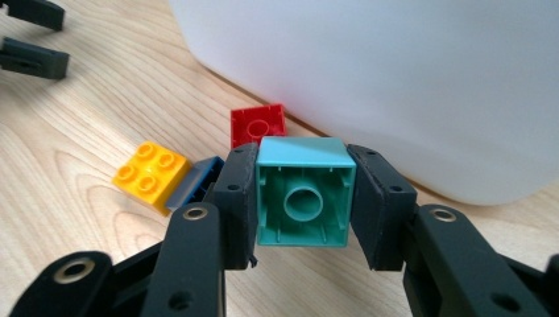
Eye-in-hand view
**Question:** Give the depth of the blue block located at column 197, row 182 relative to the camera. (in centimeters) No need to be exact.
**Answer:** I'd say 14 cm.

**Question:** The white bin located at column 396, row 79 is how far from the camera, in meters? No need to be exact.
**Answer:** The white bin located at column 396, row 79 sits about 0.11 m away.

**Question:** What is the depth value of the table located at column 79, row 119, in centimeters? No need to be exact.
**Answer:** The depth is 21 cm.

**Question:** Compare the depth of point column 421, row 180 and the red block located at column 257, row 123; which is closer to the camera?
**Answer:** Should be point column 421, row 180.

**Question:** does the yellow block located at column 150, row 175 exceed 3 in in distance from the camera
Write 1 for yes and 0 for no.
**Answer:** 1

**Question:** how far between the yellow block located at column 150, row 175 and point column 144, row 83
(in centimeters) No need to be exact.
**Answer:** About 11 cm.

